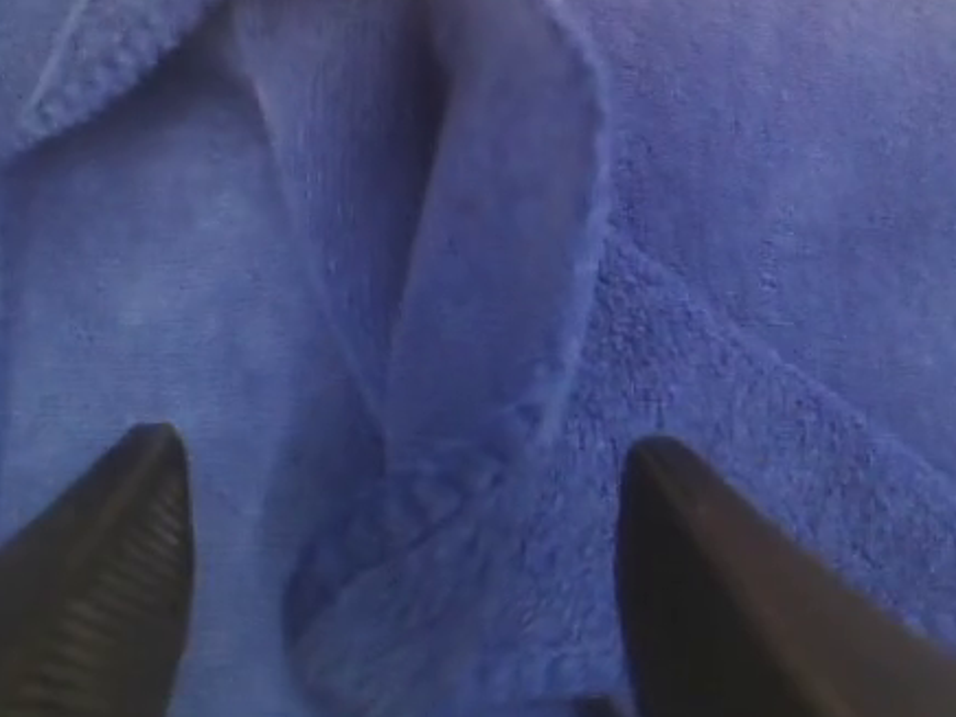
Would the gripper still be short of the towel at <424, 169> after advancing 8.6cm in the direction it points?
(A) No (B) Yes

(A) No

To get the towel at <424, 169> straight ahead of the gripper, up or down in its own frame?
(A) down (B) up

(B) up

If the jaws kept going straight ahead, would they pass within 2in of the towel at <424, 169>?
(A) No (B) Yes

(B) Yes

